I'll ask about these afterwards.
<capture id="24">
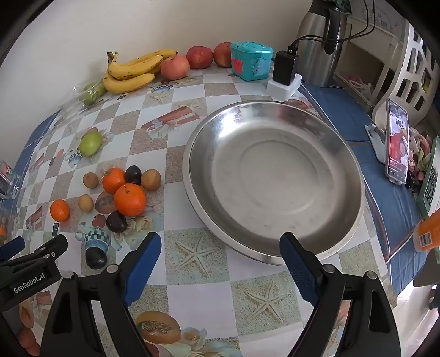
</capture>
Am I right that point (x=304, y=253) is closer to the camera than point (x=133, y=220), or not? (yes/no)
Yes

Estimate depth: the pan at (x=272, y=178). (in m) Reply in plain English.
Roughly 0.205 meters.

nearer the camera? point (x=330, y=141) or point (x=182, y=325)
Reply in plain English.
Going with point (x=182, y=325).

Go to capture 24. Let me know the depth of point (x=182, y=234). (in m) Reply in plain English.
About 0.177 meters.

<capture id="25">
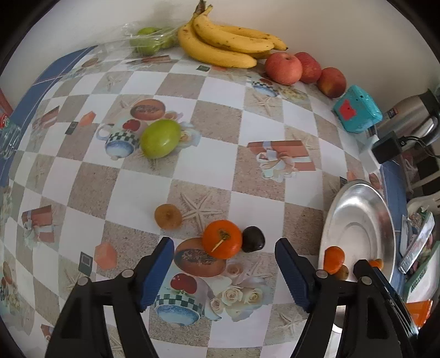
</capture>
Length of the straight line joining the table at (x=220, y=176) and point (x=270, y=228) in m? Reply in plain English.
Around 0.081 meters.

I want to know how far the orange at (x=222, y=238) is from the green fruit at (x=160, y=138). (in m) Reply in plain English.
About 0.112 meters.

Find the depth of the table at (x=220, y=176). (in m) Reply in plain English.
Around 0.188 meters.

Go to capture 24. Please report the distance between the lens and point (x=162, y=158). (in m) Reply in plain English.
That's 0.227 meters.

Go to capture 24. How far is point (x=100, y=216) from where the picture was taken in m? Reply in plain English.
I'd estimate 0.188 meters.

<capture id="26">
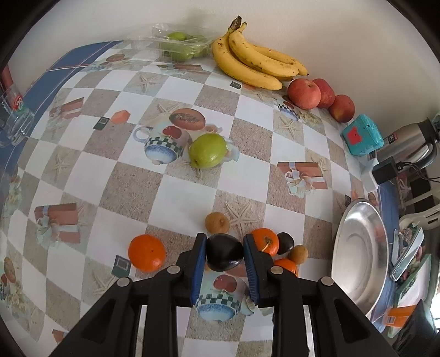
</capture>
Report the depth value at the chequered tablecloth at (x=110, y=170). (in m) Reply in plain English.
The depth is 0.174 meters.

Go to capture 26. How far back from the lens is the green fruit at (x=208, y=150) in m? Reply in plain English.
Maybe 0.178 meters.

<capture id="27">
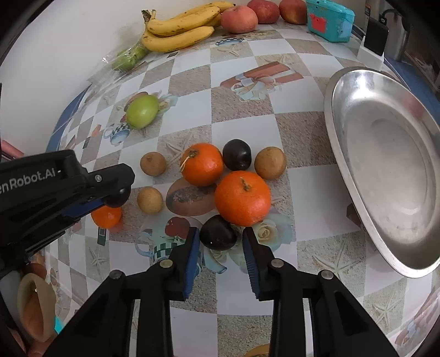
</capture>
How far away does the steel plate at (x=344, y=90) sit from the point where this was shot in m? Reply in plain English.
0.117 meters or so.

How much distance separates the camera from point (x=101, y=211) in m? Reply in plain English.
It's 0.145 meters away.

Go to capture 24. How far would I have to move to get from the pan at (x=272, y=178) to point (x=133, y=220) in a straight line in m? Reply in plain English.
Straight line: 0.181 meters.

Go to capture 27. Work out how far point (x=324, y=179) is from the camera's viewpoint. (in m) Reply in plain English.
That's 0.123 meters.

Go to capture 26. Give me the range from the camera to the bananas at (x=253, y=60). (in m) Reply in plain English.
About 0.242 meters.

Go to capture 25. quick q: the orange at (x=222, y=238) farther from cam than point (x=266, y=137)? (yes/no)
No

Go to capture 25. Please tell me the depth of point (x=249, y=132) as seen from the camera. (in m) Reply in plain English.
That's 0.212 meters.

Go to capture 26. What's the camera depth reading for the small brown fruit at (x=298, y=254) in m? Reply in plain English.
About 0.179 meters.

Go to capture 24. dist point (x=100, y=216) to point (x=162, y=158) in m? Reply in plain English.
Roughly 0.123 meters.

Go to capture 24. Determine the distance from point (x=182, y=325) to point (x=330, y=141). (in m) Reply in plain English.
Estimated: 0.305 meters.

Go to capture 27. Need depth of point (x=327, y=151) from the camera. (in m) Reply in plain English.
That's 0.128 meters.

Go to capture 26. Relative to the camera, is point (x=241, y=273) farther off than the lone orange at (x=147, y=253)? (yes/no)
Yes

